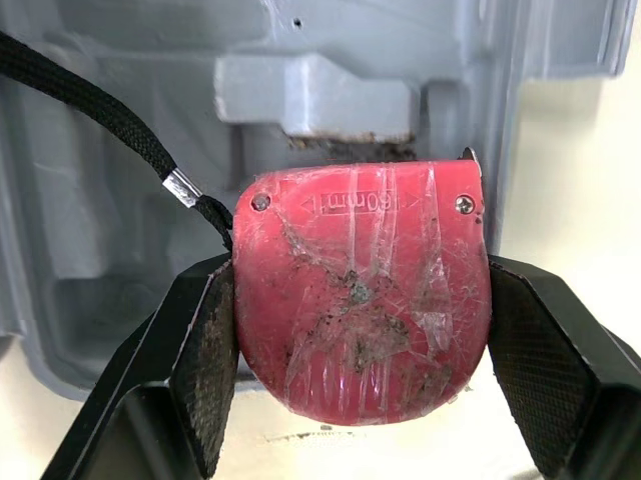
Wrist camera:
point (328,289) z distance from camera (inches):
3.3
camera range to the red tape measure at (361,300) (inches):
3.2
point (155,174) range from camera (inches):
3.6
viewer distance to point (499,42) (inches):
3.5
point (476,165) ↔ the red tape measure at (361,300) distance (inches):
1.6
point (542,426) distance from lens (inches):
2.7
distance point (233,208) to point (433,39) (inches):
2.5
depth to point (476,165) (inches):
3.5
